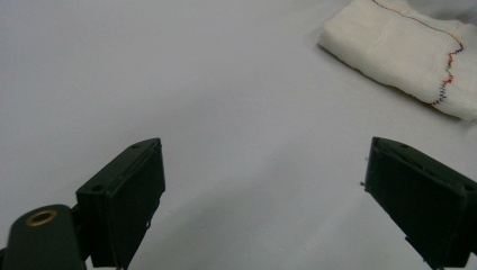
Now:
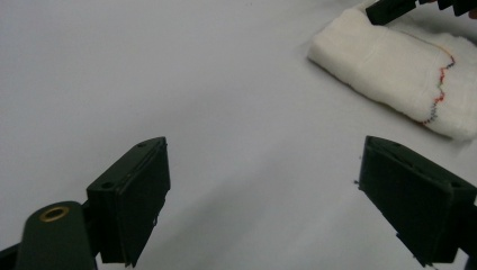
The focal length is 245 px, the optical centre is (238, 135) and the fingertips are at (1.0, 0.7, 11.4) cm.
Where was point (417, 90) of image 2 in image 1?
[426, 73]
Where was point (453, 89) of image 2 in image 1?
[462, 72]
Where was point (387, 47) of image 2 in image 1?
[396, 33]
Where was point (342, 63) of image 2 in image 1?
[351, 49]
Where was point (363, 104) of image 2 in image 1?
[373, 88]
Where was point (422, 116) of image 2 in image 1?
[431, 97]
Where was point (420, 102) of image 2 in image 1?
[429, 84]
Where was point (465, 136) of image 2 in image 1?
[473, 116]
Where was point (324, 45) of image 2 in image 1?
[334, 32]
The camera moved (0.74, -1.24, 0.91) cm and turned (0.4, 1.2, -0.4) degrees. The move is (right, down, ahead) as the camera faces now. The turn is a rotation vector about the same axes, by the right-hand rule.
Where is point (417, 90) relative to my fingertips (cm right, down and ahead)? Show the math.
Match in image 1: (426, 73)
Lens distortion: small
Without the rotation = (426, 73) rotated by (-0.4, -1.2, 0.4) degrees = (418, 77)
Disparity in y = 77 - 90 = -13 px
Pixels from centre = 77 - 135 = -58 px
Depth = (focal length × move down - pixels from centre × move ahead) / disparity = (245 × (-1.24) - (-58) × 0.91) / (-13) = (-303.8 - (-52.78)) / (-13) = -251.02 / (-13) = 19.3 cm
Right of the camera ≈ 14.3 cm
Down from the camera ≈ -3.6 cm
Offset = (right, down, depth) - fingertips = (14.3, -3.6, 19.3) - (1.0, 0.7, 11.4) = (13.3, -4.3, 7.9) cm
Between the fingers? no
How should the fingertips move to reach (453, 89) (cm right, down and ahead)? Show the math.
Match in image 1: (462, 72)
Lens distortion: small
Without the rotation = (462, 72) rotated by (-0.4, -1.2, 0.4) degrees = (453, 76)
Disparity in y = 76 - 89 = -13 px
Pixels from centre = 76 - 135 = -59 px
Depth = (focal length × move down - pixels from centre × move ahead) / disparity = (245 × (-1.24) - (-59) × 0.91) / (-13) = (-303.8 - (-53.69)) / (-13) = -250.11 / (-13) = 19.2 cm
Right of the camera ≈ 17.0 cm
Down from the camera ≈ -3.6 cm
Offset = (right, down, depth) - fingertips = (17.0, -3.6, 19.2) - (1.0, 0.7, 11.4) = (16.0, -4.3, 7.8) cm
Between the fingers? no
